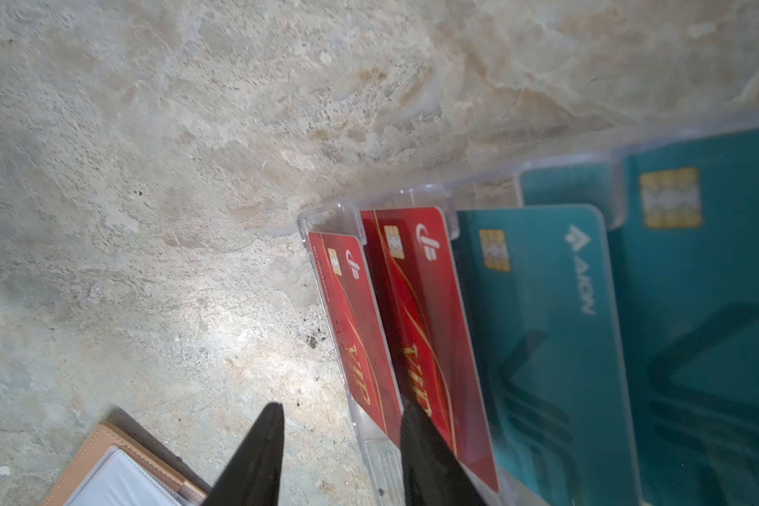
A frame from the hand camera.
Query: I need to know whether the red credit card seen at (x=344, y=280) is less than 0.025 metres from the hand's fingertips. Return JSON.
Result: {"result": false}
